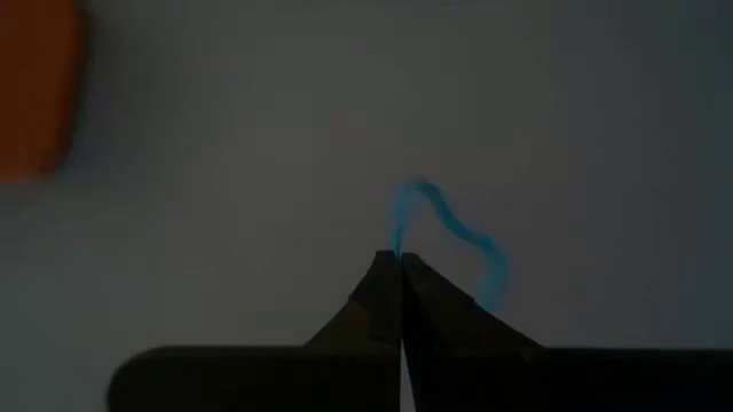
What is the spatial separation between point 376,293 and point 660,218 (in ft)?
0.486

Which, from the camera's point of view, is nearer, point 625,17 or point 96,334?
point 625,17

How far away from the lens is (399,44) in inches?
7.12

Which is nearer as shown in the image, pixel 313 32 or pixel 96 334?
pixel 313 32

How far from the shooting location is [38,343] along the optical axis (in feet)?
0.770

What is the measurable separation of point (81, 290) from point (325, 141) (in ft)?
0.592

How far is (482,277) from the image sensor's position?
0.175 meters

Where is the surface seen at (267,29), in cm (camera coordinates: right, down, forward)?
(-5.4, -9.6, 19.6)

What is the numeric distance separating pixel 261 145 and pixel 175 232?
7.2cm

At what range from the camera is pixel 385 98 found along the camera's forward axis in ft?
0.600

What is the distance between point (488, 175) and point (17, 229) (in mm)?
290

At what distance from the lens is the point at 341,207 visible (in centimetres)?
18.9

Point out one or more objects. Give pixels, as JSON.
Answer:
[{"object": "blue rubber band", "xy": [459, 234]}]

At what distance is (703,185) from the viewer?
0.155m

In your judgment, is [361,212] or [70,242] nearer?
[361,212]

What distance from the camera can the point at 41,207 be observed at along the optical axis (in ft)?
0.761

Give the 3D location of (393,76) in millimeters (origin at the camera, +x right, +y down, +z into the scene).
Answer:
(12, -65, 182)

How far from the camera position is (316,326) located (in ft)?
0.631
